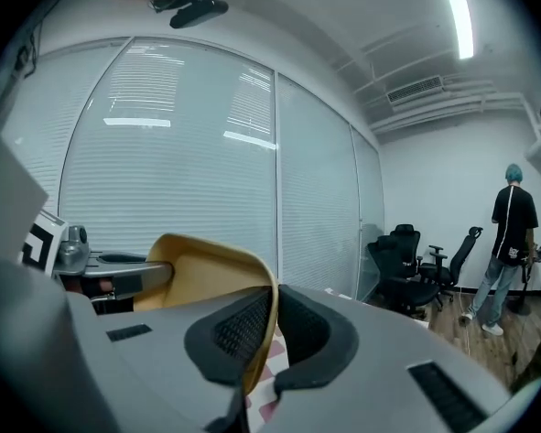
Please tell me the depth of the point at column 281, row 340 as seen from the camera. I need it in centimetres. 40.1
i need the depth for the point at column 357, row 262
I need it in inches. 50.5
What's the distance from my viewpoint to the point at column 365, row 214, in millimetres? 1409
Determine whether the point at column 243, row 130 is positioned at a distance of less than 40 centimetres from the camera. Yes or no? No.
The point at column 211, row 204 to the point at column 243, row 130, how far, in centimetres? 43.2
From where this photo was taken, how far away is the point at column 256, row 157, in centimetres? 70.2
